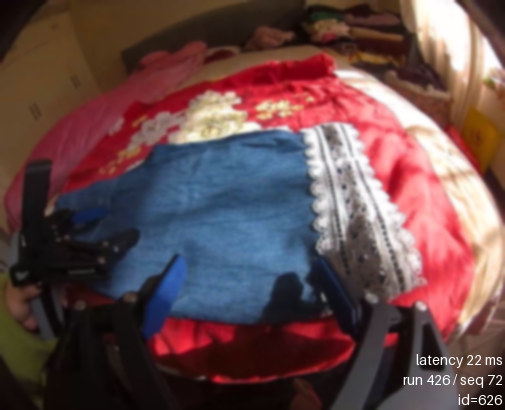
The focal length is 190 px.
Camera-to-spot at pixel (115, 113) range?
571 millimeters
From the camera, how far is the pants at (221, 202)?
191 millimeters
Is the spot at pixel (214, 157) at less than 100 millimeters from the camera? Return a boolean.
false
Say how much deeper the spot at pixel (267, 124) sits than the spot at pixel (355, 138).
99 millimeters
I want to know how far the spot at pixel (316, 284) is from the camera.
120 millimeters
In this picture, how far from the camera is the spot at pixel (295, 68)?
411 millimeters
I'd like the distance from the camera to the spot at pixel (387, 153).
188 millimeters
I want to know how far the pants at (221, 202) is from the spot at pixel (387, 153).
207 millimeters
